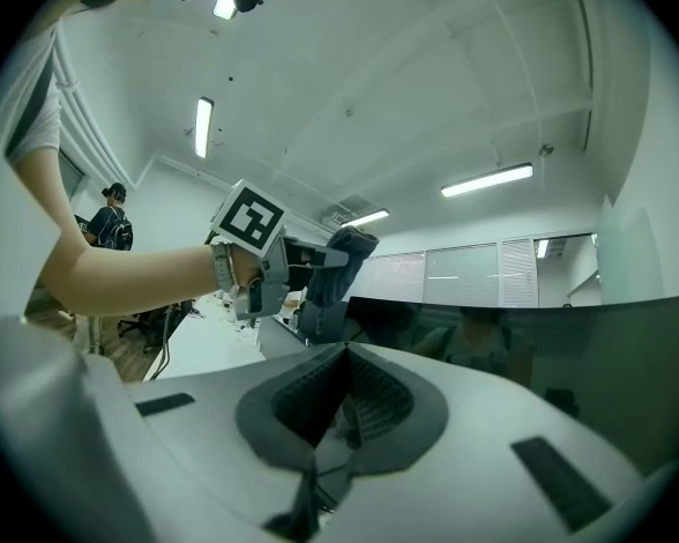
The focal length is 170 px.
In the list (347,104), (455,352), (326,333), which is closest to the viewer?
(455,352)

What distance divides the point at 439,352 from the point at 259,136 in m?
3.45

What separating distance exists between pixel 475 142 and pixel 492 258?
1.66m

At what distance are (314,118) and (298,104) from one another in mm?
297

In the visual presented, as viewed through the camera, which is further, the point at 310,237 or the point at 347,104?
the point at 310,237

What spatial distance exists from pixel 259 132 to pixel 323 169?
4.270 feet

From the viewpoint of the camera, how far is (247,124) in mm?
2024

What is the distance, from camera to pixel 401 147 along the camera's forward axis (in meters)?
2.15

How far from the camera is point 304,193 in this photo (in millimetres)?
3774

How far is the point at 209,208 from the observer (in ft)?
9.20

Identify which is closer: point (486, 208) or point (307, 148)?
point (486, 208)

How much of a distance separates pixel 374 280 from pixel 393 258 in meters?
0.60

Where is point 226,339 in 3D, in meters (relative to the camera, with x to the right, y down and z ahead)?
(-0.807, 0.492, 1.104)

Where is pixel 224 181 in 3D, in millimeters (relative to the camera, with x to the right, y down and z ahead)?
(-2234, -1685, 2778)

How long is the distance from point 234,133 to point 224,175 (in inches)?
47.63

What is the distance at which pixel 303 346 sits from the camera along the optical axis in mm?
685

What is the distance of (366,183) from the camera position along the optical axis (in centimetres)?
301.4

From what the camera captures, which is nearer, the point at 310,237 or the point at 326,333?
the point at 326,333

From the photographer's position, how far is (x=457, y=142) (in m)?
1.74

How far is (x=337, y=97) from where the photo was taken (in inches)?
61.72

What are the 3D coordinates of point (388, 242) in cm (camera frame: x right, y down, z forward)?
(104.0, -62.1, 356.2)

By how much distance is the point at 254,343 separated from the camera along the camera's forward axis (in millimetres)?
1190

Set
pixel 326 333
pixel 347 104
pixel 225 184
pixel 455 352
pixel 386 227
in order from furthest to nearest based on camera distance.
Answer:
pixel 386 227 → pixel 225 184 → pixel 347 104 → pixel 326 333 → pixel 455 352
